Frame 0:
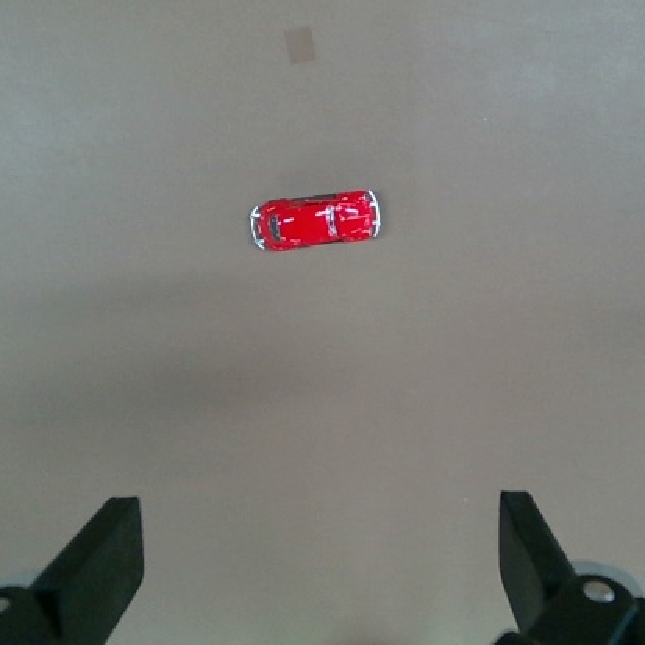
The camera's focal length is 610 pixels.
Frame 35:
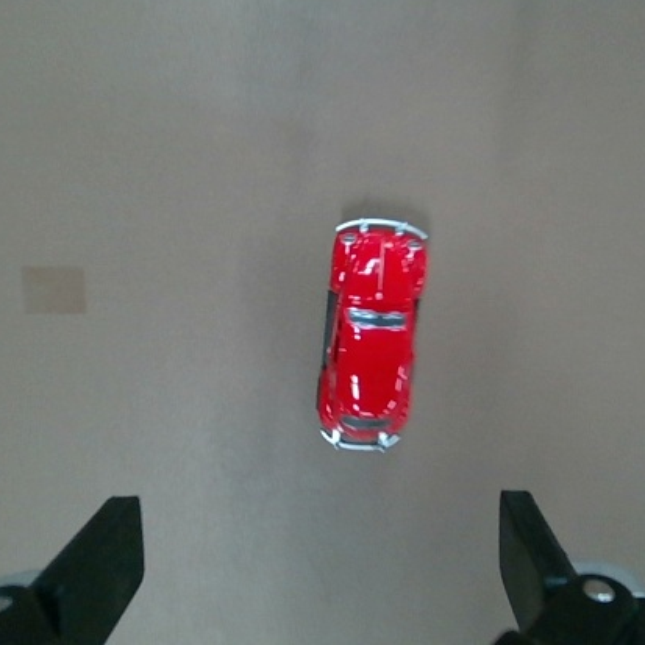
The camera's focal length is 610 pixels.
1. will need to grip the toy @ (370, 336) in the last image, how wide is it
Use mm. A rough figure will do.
Best guess: 41 mm.
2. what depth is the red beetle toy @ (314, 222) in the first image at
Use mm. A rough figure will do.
Somewhere near 539 mm.
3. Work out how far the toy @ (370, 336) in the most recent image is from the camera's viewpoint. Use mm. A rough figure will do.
276 mm or so.
